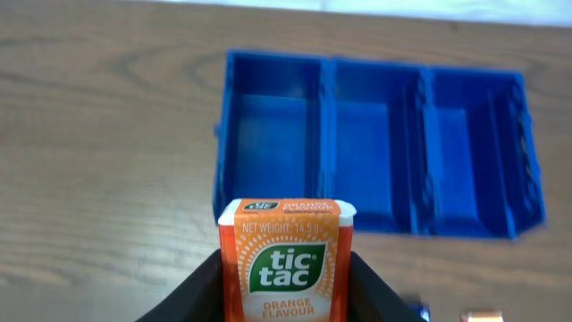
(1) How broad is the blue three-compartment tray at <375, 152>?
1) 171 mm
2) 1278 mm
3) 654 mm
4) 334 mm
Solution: 1
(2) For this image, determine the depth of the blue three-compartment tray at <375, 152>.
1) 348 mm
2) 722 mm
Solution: 1
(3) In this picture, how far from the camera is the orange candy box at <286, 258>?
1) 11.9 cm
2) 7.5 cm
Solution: 2
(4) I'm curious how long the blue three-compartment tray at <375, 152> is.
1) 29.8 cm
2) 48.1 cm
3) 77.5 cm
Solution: 1
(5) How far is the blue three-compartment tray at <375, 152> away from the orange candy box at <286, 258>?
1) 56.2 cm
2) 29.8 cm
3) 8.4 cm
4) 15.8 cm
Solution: 2
